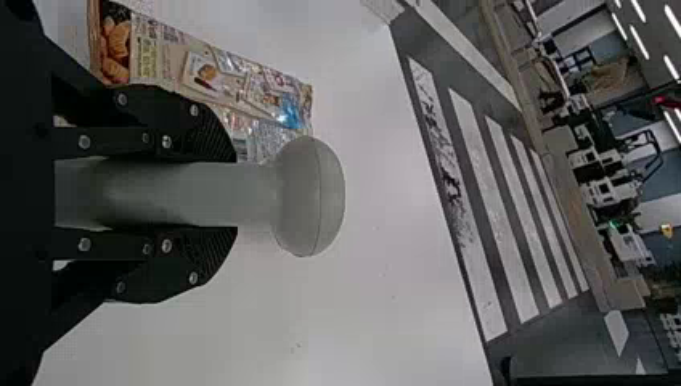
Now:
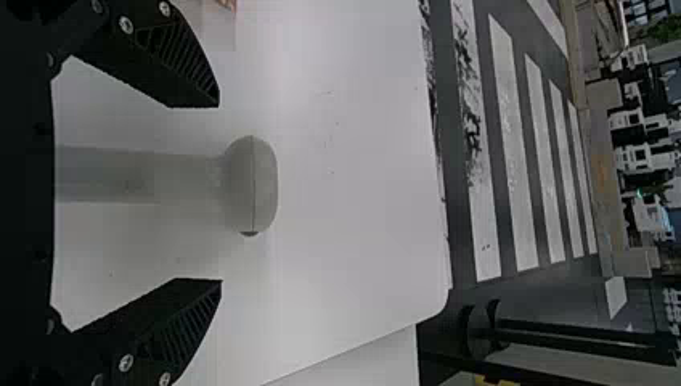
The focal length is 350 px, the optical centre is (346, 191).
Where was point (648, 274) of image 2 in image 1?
[641, 303]
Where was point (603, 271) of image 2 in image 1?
[599, 306]
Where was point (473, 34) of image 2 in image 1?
[438, 107]
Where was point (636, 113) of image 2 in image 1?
[591, 151]
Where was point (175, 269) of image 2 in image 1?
out of view
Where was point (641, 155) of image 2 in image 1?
[605, 188]
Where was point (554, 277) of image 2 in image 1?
[556, 322]
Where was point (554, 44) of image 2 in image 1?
[507, 101]
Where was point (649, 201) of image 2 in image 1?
[624, 231]
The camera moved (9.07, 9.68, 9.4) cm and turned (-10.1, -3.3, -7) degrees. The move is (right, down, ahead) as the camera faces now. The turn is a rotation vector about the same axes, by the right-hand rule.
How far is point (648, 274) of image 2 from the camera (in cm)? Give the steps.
Match in image 1: (641, 303)
Lens distortion: small
Without the rotation = (641, 303) rotated by (10.1, 3.3, 7) degrees = (649, 278)
Shift in y = 278 - 274 = 4 px, too small to triangulate
Estimated depth ≈ 496.1 cm
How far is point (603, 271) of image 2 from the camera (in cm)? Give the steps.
Match in image 1: (599, 306)
Lens distortion: small
Without the rotation = (599, 306) rotated by (10.1, 3.3, 7) degrees = (605, 275)
Shift in y = 275 - 271 = 4 px, too small to triangulate
Estimated depth ≈ 523.3 cm
